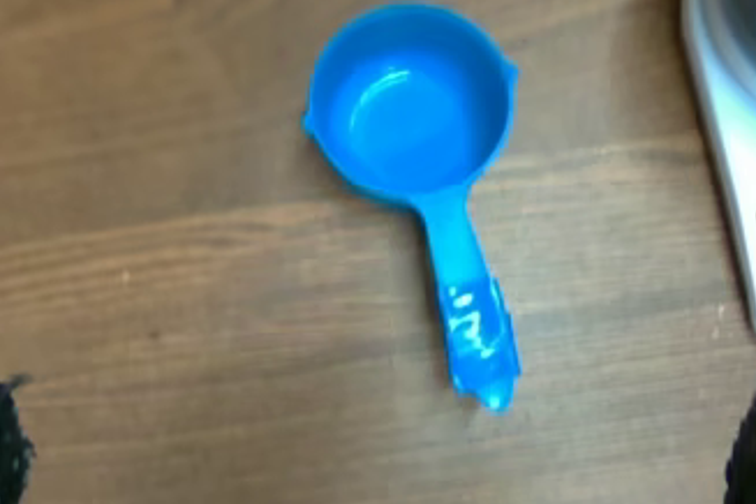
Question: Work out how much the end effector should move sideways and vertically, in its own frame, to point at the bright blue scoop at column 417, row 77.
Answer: right 0.013 m, down 0.054 m

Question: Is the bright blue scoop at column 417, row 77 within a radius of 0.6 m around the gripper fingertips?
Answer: yep

